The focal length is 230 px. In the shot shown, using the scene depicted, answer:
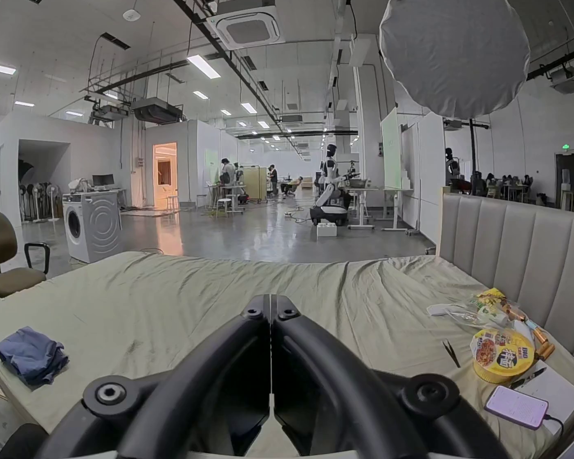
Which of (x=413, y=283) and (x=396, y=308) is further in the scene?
(x=413, y=283)

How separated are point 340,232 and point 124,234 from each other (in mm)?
4060

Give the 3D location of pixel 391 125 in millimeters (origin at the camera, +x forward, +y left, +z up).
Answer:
(3730, -1983, 1860)

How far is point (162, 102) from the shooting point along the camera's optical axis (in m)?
5.686

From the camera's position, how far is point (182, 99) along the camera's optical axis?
6.867 metres

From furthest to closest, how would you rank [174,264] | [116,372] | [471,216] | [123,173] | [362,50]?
1. [123,173]
2. [362,50]
3. [174,264]
4. [471,216]
5. [116,372]

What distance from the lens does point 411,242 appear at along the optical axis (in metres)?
3.075

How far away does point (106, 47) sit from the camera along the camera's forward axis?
12.635ft

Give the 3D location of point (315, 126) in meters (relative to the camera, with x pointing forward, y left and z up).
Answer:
(7.711, -1.049, 3.653)

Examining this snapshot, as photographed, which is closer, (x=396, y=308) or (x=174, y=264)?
(x=396, y=308)

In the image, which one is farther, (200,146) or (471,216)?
(200,146)

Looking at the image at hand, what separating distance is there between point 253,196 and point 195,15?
5.706 meters

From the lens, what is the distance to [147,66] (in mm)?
5345

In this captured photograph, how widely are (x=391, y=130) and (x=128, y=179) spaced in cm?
783.5

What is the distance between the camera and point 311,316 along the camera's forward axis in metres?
0.730

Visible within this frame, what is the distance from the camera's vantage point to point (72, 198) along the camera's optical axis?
6.283ft

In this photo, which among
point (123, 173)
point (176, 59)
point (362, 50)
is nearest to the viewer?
point (362, 50)

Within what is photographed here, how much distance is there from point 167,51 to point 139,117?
2.370 metres

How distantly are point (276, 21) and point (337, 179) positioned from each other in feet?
9.565

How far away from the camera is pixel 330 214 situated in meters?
4.238

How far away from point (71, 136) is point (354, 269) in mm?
8218

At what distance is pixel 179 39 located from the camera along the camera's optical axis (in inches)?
175.59

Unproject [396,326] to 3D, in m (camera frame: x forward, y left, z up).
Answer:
(0.627, -0.333, -0.303)
